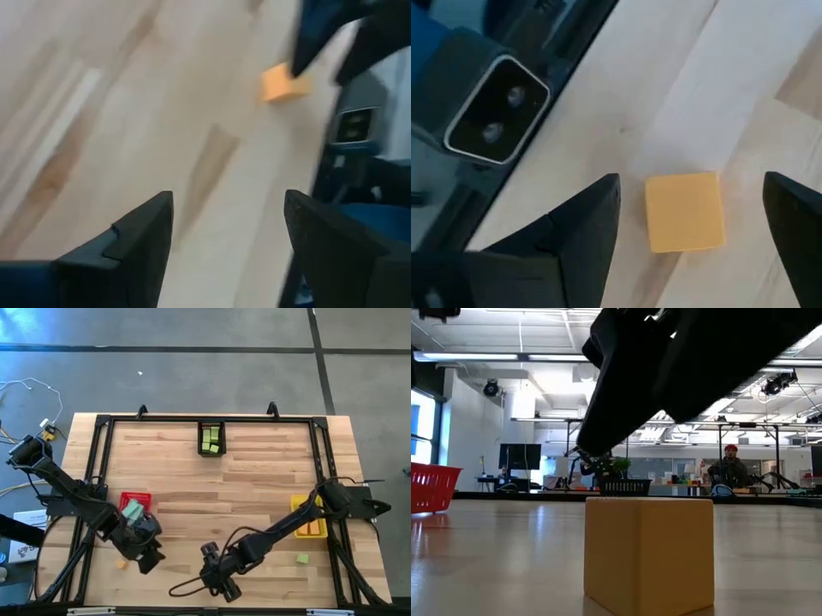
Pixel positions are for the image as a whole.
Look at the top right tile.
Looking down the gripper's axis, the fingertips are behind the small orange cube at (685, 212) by 0.5 inches.
